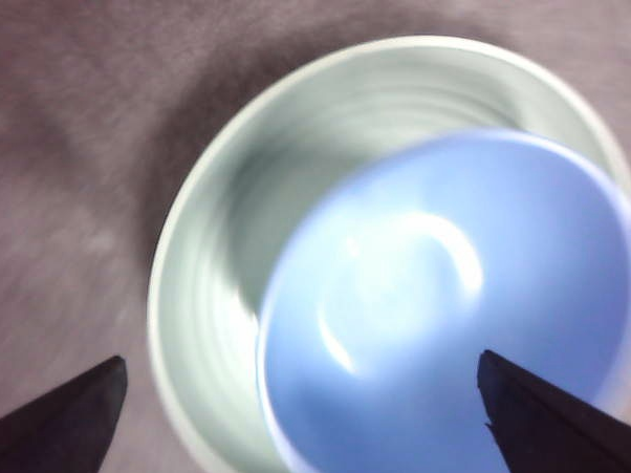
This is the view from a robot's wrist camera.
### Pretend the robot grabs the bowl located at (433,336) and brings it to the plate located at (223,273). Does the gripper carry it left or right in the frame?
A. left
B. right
A.

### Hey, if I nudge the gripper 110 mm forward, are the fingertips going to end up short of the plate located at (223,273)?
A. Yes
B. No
B.

